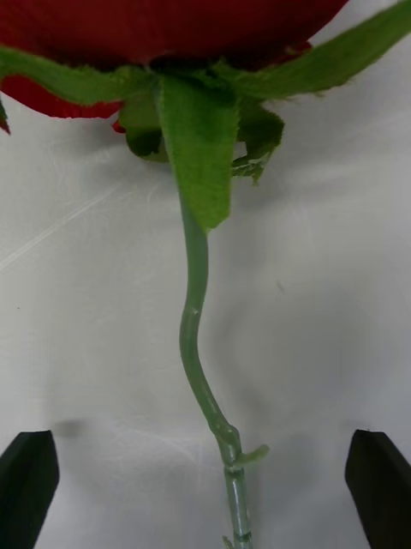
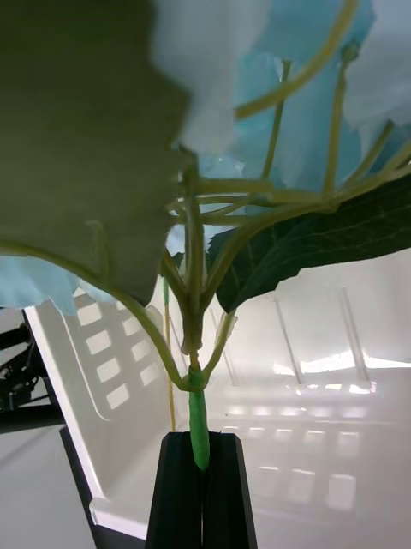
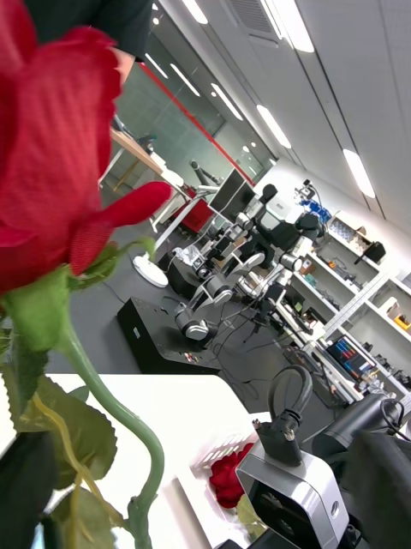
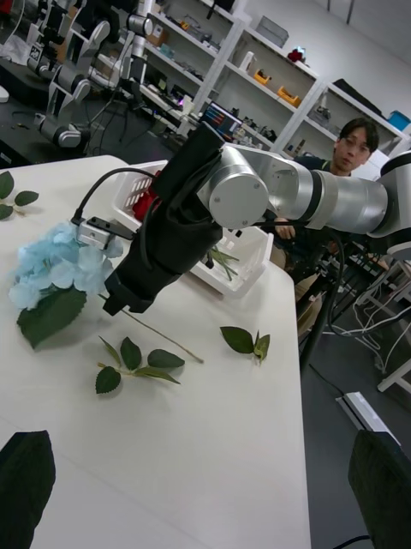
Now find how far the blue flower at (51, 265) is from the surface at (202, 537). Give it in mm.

346 mm.

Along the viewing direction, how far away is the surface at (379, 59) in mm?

4298 mm.

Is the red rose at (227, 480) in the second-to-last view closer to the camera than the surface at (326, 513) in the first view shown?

No.

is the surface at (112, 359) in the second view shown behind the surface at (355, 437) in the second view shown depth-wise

Yes.

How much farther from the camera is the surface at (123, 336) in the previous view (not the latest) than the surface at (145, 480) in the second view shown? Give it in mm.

2108 mm.

